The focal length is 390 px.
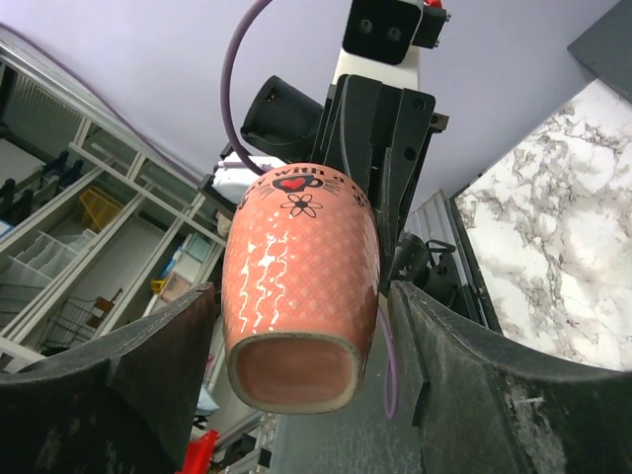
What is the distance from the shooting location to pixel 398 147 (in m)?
0.222

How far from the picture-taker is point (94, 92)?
0.755 m

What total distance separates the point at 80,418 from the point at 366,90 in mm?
214

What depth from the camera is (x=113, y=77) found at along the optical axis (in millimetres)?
735

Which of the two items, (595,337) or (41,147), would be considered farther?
(41,147)

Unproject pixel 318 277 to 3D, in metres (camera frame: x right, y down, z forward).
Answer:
(0.000, 0.012, 0.123)

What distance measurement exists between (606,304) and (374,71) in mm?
341

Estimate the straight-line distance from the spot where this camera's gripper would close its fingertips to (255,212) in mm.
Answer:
35

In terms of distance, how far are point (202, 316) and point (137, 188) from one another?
2.811 metres

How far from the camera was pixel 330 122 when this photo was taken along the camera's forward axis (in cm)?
24.6

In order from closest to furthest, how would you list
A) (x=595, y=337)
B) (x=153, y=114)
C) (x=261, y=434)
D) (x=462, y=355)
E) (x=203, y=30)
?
(x=462, y=355)
(x=595, y=337)
(x=203, y=30)
(x=153, y=114)
(x=261, y=434)

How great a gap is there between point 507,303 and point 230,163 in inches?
16.37

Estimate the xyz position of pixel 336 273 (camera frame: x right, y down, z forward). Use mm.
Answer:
(6, 11, 127)

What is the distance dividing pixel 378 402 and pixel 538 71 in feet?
2.005

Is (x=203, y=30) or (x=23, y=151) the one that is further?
(x=23, y=151)

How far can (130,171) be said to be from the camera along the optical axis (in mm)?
2617

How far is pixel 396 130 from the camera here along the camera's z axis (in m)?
0.225

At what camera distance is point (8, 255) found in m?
2.004

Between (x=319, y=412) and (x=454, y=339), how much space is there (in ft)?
0.213

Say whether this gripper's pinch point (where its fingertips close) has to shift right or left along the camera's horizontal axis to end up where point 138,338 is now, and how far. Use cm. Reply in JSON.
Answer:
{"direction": "left", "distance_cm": 3.7}

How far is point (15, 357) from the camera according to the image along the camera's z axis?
67.96 inches

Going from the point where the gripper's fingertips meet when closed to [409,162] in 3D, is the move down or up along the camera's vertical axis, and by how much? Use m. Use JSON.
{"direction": "up", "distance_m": 0.064}

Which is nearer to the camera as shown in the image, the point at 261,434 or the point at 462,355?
the point at 462,355

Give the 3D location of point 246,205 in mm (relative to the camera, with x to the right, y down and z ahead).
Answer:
(-30, -14, 160)

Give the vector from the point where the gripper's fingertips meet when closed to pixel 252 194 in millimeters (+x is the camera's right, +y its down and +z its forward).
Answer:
(-22, -39, 15)

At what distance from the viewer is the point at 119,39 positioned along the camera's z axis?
0.694 m

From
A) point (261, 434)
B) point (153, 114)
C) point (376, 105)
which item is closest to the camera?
point (376, 105)
